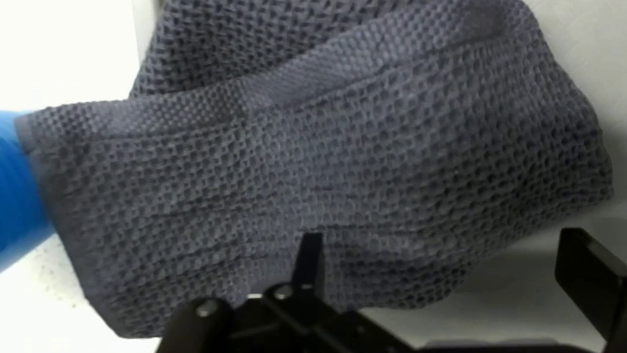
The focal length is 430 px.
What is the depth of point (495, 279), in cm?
22.4
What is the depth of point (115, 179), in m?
0.181
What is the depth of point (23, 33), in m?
0.200
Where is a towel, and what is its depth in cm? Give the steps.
Location: (356, 168)
Edge pixels: (36, 177), (595, 115)
Span in pixels = √((595 − 36)² + (177 − 115)²) = 562 px
Real span ≈ 22.1 cm
Depth = focal length × real span / span in pixels = 430 × 22.1 / 562 = 16.9 cm
